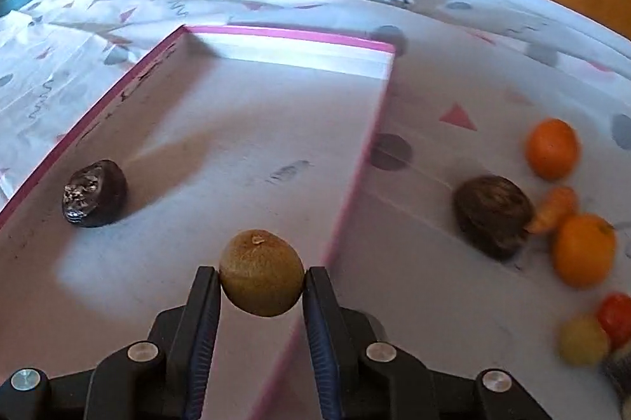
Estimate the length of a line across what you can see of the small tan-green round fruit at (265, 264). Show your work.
Actual size ~ 2.4 cm
Endpoints: (243, 309), (279, 238)
Size in pixels = sqrt((279 - 243)**2 + (309 - 238)**2) = 80 px
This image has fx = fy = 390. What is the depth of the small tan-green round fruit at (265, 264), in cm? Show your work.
Depth = focal length * actual size / size in pixels = 390 * 2.4 / 80 = 11.7 cm
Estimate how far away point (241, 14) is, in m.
0.349
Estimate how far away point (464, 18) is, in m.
0.330
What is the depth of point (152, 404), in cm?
6.4
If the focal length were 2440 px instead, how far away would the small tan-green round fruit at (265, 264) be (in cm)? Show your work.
Depth = focal length * actual size / size in pixels = 2440 * 2.4 / 80 = 73.2 cm
